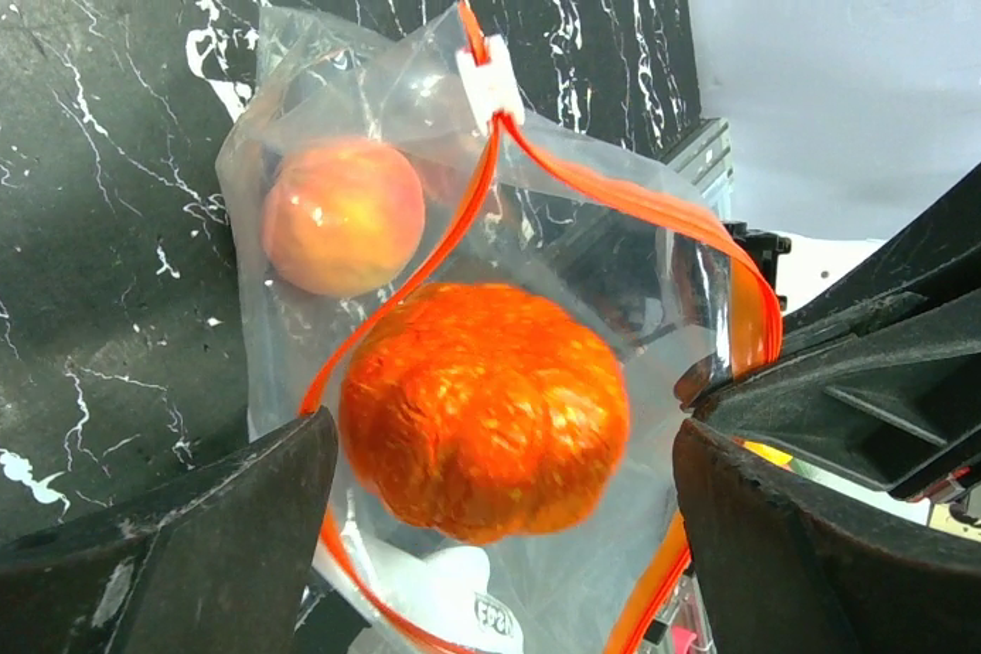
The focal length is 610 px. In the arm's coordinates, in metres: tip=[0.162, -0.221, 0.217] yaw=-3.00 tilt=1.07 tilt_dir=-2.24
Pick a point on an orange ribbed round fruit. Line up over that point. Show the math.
Orange ribbed round fruit: pixel (483, 397)
Spot straight below the gripper: (500, 422)
Gap right in the picture ≈ -0.007 m
Gap up in the picture ≈ 0.009 m
Picture right, in the arm's axes = (cos(yaw), sin(yaw)) = (cos(-3.00), sin(-3.00)) = (-0.990, -0.141)
Picture up, in the arm's axes = (-sin(yaw), cos(yaw)) = (0.141, -0.990)
Move = gap right × picture right + gap up × picture up = -0.007 × (-0.990, -0.141) + 0.009 × (0.141, -0.990) = (0.008, -0.008) m
Target = tip + move = (0.162, -0.221) + (0.008, -0.008) = (0.170, -0.229) m
Length of the move = √(0.008² + (-0.008)²) = 0.011 m
Lined up already (within 0.02 m)? 0.011 < 0.02, so yes
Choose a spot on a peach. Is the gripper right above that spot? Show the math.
Peach: pixel (326, 197)
Spot straight below the gripper: (500, 422)
Gap right in the picture ≈ 0.061 m (measured in the arm's xy plane; from this camera angle, the point appears left of the landing spot)
Gap up in the picture ≈ 0.056 m
Picture right, in the arm's axes = (cos(yaw), sin(yaw)) = (cos(-3.00), sin(-3.00)) = (-0.990, -0.141)
Picture up, in the arm's axes = (-sin(yaw), cos(yaw)) = (0.141, -0.990)
Move = gap right × picture right + gap up × picture up = 0.061 × (-0.990, -0.141) + 0.056 × (0.141, -0.990) = (-0.052, -0.064) m
Target = tip + move = (0.162, -0.221) + (-0.052, -0.064) = (0.110, -0.285) m
Length of the move = √((-0.052)² + (-0.064)²) = 0.082 m
Lined up (within 0.02 m)? 0.082 ≥ 0.02, so no
